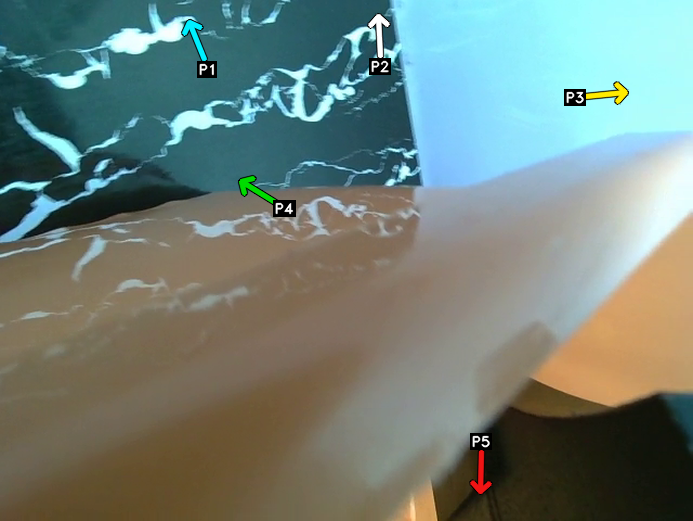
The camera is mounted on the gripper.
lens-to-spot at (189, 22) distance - 6.6 inches
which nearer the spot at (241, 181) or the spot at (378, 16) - the spot at (241, 181)
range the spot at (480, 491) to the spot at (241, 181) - 6.4 inches
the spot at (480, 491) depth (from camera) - 3.0 inches
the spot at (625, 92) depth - 7.5 inches
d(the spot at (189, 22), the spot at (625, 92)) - 7.6 inches
